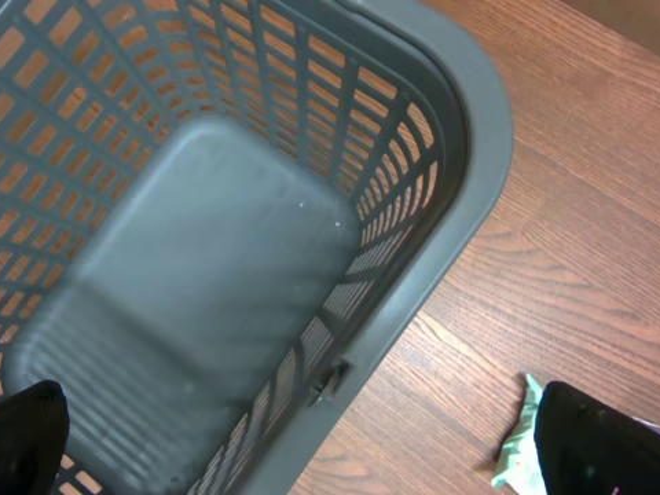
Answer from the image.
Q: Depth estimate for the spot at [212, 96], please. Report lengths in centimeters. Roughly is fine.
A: ~43 centimeters
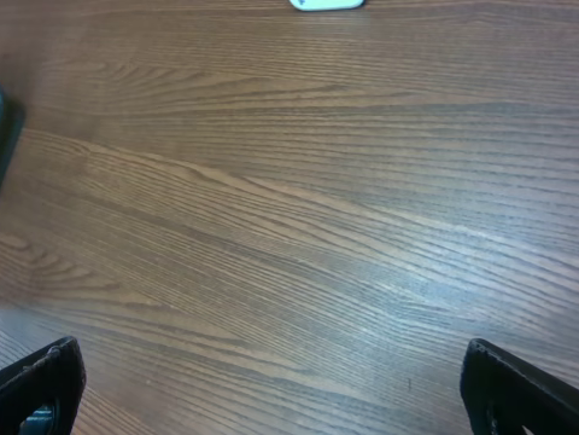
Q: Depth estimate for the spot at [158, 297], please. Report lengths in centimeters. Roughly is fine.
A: ~44 centimeters
